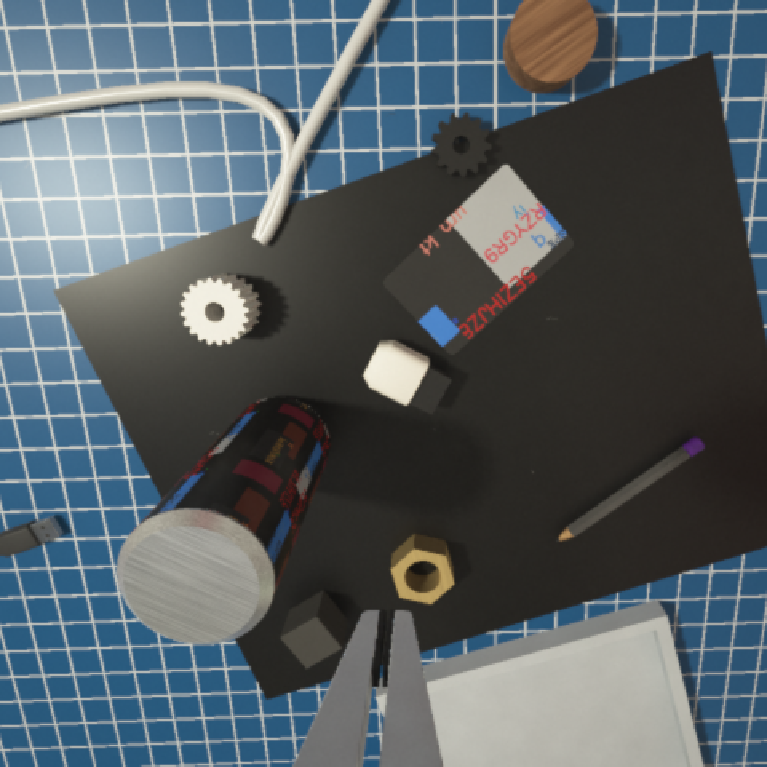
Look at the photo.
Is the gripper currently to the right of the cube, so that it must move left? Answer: yes
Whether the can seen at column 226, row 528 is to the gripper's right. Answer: no
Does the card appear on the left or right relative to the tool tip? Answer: right
